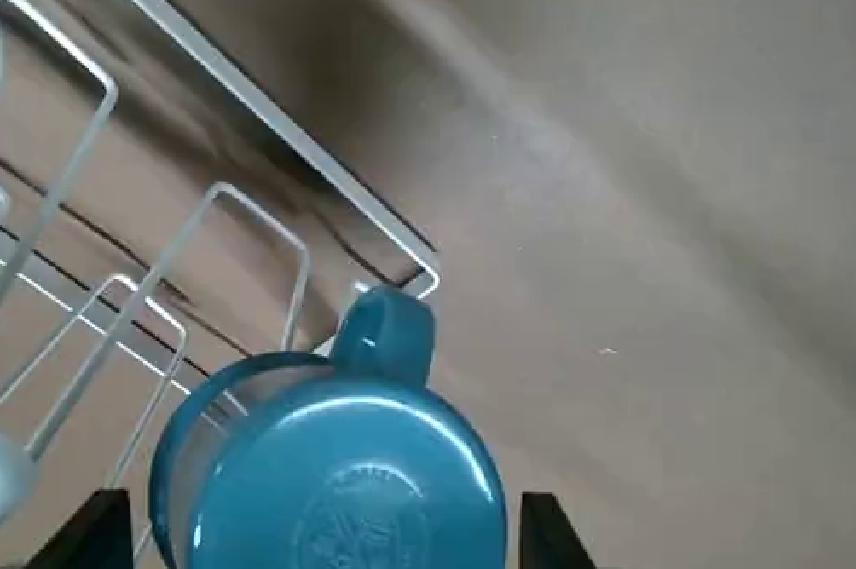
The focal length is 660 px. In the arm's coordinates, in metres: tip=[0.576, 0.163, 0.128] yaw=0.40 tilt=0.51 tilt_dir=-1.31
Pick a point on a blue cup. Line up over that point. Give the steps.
Blue cup: at (329, 505)
Spot straight below the gripper: (371, 223)
Offset right in the picture ≈ 0.004 m
Offset up in the picture ≈ 0.027 m (measured in the arm's xy plane; from this camera angle, the point appears below the landing spot)
Picture right, in the arm's axes = (cos(yaw), sin(yaw)) = (cos(0.40), sin(0.40)) = (0.921, 0.389)
Picture up, in the arm's axes = (-sin(yaw), cos(yaw)) = (-0.389, 0.921)
Move = offset right × picture right + offset up × picture up = 0.004 × (0.921, 0.389) + 0.027 × (-0.389, 0.921) = (-0.007, 0.026) m
New position = tip + move = (0.576, 0.163) + (-0.007, 0.026) = (0.569, 0.189) m
Length of the move = √((-0.007)² + 0.026²) = 0.027 m
Lined up already (within 0.02 m)? 0.027 ≥ 0.02, so no
